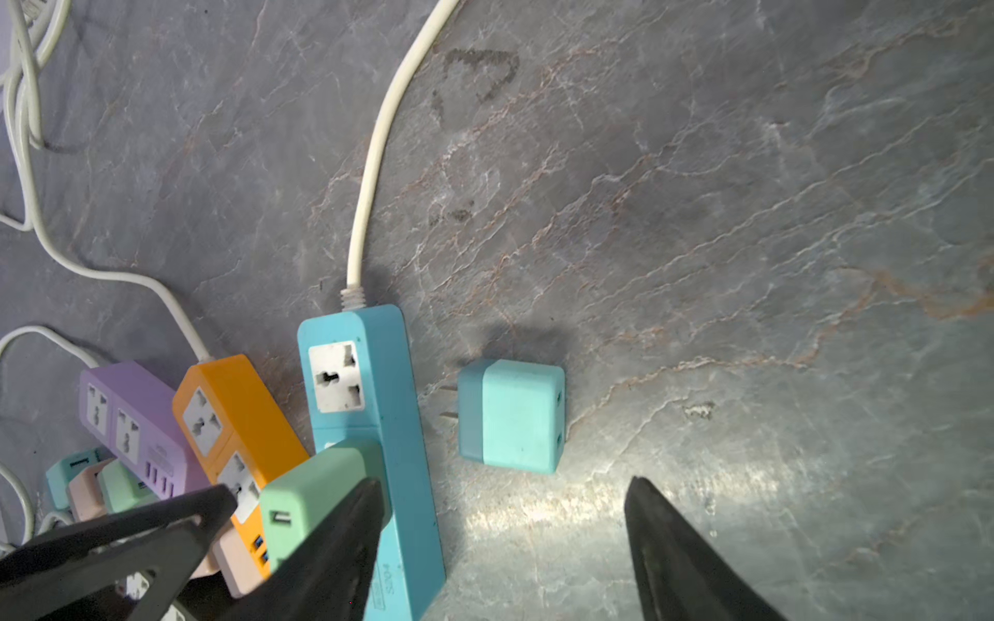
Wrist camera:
(1) If this photo were printed on clear film and viewed from the back, would the orange strip near (237, 409) be on the left or right of the teal plug near (516, 417)?
Solution: right
(2) With view-space z negative in front of the camera, would the teal plug near (516, 417) or the purple strip near (135, 409) have a z of smaller magnitude? Answer the purple strip near (135, 409) or the teal plug near (516, 417).
Solution: the teal plug
(3) If the arm slides the orange strip near (237, 409) to the left in the image, does that move it toward or away from the teal plug near (516, 417)?
Solution: away from
(4) If the teal plug near (516, 417) and the purple strip near (135, 409) were lined up directly in front of the lens without changing how far each is from it, which would stay fully visible, the teal plug near (516, 417) or the purple strip near (135, 409)?
Solution: the teal plug
(5) With columns numbered from the left edge, is the column shift that would bring the purple strip near (135, 409) to the centre negative or positive?
Solution: positive
(6) Were the purple strip near (135, 409) exchanged with an item placed at the very middle of the picture, in which direction, left or right, would the purple strip near (135, 409) be carried?
Solution: right
